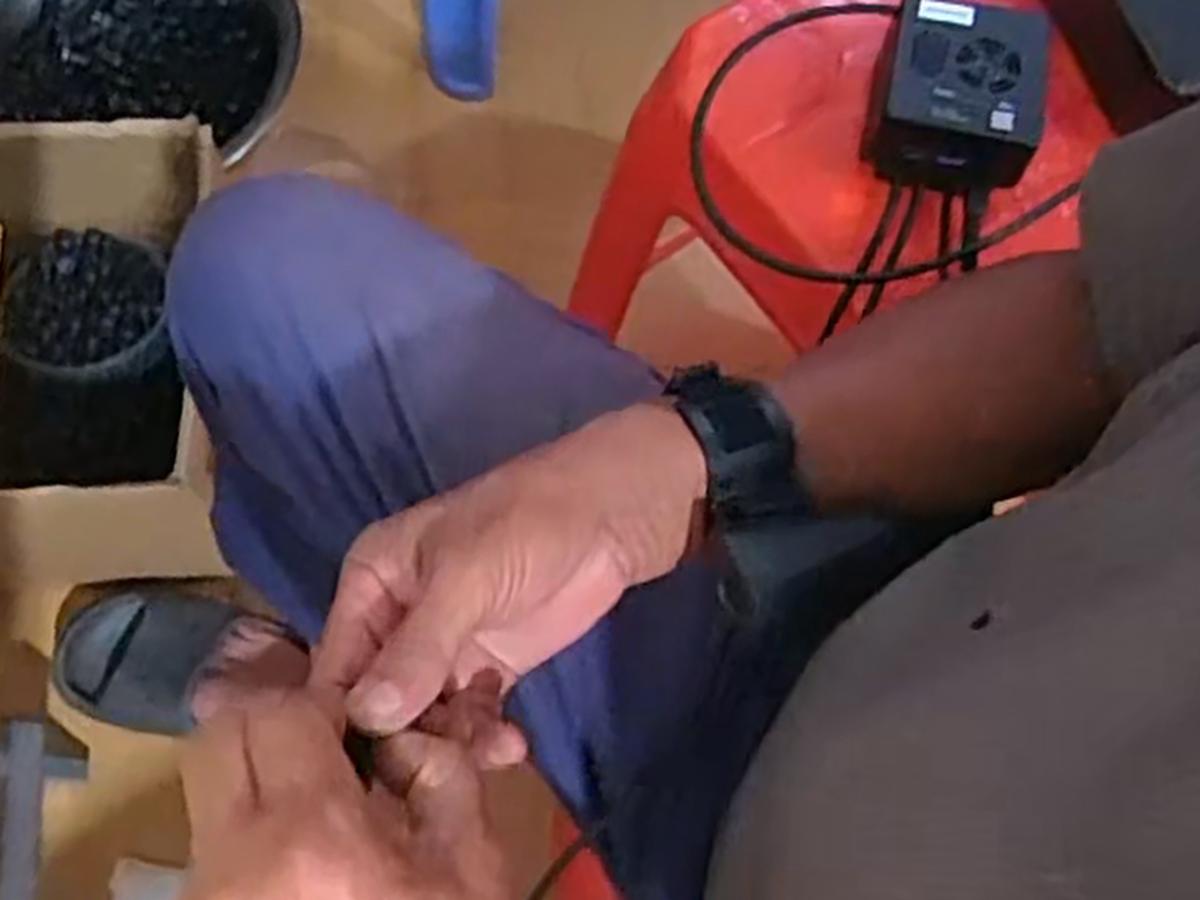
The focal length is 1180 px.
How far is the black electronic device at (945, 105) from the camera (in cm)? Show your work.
Endpoints: (953, 1), (954, 194)
Real span ≈ 9.0 cm
Span in pixels = √((954 - 953)² + (194 - 1)²) = 193 px
Depth = focal length · real span / span in pixels = 1180 · 9.0 / 193 = 55.0 cm
